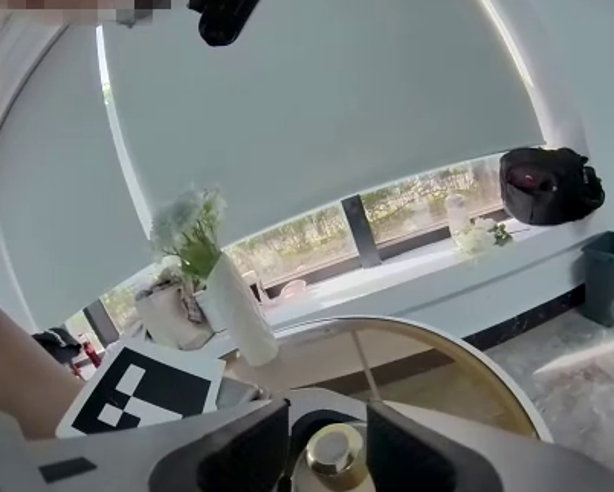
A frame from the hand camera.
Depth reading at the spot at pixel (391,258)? Somewhere near 927 millimetres.
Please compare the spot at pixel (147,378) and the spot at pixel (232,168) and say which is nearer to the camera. That's the spot at pixel (147,378).
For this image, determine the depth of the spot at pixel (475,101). That's 728 millimetres.
